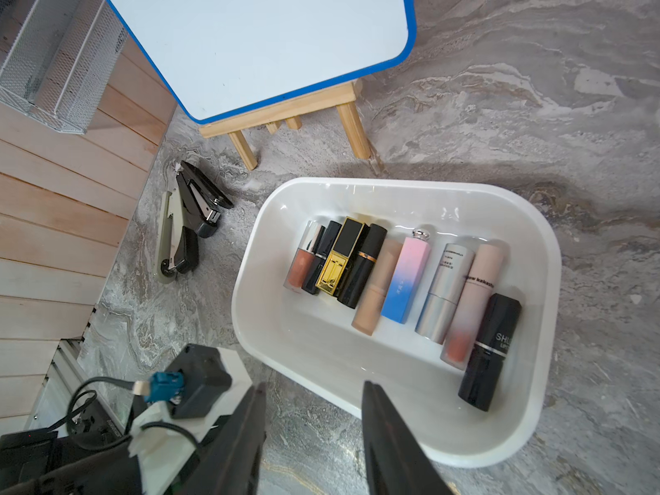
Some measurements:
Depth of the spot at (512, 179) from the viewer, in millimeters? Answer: 245 millimeters
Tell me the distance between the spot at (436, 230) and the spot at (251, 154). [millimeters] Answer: 276 millimeters
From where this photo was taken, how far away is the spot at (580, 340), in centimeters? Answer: 20.0 centimeters
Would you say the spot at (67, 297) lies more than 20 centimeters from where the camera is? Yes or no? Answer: yes
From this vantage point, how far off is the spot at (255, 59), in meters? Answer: 0.266 meters
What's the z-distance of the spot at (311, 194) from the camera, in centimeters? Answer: 28.6 centimeters
